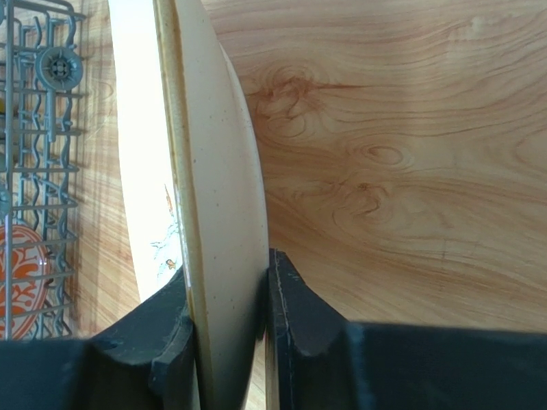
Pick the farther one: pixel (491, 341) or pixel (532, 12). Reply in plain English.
Pixel (532, 12) is the more distant one.

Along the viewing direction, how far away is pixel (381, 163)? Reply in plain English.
It's about 16.1 cm away.

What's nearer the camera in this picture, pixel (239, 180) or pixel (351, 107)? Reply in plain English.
It's pixel (239, 180).

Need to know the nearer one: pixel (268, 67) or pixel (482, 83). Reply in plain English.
Pixel (482, 83), it seems.

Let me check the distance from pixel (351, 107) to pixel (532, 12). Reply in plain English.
About 6.2 cm apart.

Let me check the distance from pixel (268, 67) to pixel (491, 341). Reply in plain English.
Approximately 18.0 cm.

